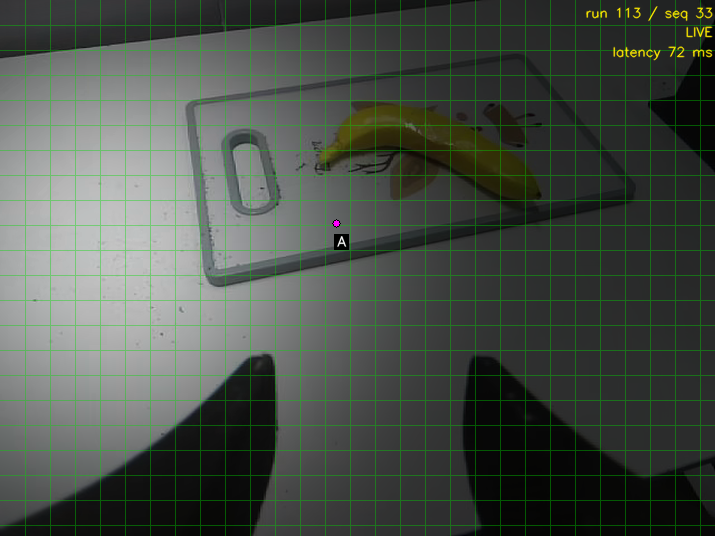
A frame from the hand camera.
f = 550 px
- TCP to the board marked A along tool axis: 0.33 m
